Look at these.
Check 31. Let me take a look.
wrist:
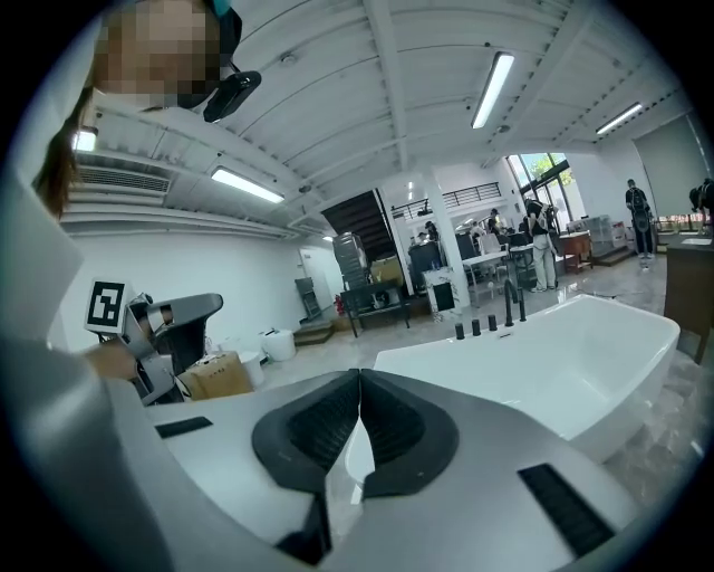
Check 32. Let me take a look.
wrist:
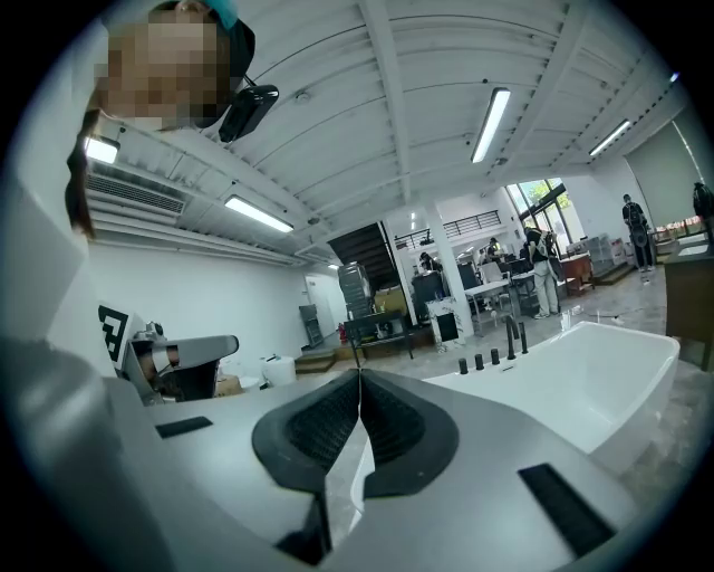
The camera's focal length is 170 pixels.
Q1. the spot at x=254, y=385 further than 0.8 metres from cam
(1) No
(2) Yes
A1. 2

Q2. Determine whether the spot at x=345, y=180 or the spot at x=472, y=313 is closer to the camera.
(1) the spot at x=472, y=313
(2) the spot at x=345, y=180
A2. 2

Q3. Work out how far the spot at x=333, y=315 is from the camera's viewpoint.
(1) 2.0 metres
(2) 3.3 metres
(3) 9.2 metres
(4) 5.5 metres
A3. 4

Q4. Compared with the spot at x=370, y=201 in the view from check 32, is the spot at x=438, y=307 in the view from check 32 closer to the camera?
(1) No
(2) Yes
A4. 2

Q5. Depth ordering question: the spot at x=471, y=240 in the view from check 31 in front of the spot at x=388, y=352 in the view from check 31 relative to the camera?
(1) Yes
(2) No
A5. 2

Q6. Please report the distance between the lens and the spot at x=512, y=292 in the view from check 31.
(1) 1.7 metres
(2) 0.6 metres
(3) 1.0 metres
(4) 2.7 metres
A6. 2

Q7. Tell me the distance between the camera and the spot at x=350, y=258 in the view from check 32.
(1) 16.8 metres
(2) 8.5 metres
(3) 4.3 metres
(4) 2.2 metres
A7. 3

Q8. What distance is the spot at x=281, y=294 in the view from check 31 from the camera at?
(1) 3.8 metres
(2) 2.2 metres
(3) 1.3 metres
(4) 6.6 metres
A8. 1

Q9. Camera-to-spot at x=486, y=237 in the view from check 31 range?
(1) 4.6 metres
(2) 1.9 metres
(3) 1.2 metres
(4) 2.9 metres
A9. 4

